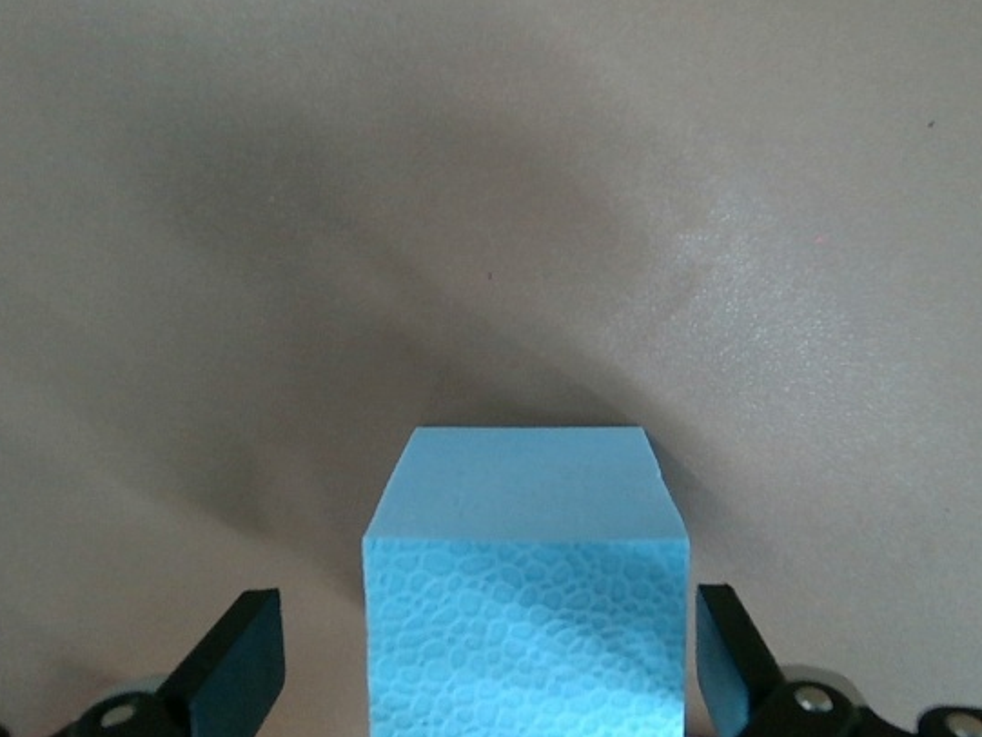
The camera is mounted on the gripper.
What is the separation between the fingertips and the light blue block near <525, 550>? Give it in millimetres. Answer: approx. 49 mm
